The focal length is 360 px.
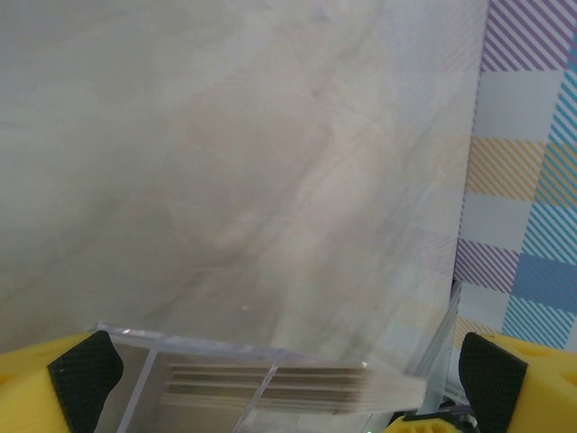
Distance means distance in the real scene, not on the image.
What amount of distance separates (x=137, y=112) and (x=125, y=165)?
0.016 meters

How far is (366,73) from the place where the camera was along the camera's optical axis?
0.203 m

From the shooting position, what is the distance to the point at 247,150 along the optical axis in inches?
5.65

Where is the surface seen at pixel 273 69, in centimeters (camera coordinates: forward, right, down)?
(14.4, -0.4, -6.1)

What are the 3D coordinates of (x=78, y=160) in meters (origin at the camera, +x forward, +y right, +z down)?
(0.095, -0.055, -0.016)

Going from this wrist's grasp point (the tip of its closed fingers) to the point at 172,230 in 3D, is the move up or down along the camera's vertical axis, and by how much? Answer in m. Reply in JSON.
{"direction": "up", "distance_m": 0.031}

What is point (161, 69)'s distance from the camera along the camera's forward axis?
0.107 meters

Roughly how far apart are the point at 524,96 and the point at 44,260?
21.22 inches

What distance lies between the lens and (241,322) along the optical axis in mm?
165

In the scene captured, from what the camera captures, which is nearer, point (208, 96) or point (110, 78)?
point (110, 78)

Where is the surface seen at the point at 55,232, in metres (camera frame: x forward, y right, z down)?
(0.094, -0.061, 0.004)

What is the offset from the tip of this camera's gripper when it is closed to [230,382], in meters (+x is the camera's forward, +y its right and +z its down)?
(0.044, -0.021, 0.029)

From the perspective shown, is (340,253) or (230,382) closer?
(230,382)

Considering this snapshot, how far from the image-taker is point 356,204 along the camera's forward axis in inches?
9.07

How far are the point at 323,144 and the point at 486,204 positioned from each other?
18.06 inches

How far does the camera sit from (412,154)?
0.292 meters

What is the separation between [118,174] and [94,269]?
29 mm

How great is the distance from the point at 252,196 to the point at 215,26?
0.214 ft

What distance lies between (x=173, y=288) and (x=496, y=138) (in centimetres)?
51.1

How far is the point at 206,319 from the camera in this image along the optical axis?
0.147 meters

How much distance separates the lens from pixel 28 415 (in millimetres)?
64

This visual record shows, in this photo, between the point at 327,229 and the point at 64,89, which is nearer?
the point at 64,89

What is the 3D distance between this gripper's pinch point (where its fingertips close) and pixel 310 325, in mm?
131

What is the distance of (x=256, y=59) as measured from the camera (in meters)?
0.136

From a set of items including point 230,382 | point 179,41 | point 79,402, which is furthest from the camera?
point 230,382

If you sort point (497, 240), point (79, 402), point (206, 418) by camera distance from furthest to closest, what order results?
point (497, 240), point (206, 418), point (79, 402)

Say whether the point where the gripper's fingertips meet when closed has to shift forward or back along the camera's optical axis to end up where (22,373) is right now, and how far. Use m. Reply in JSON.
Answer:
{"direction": "back", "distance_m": 0.026}
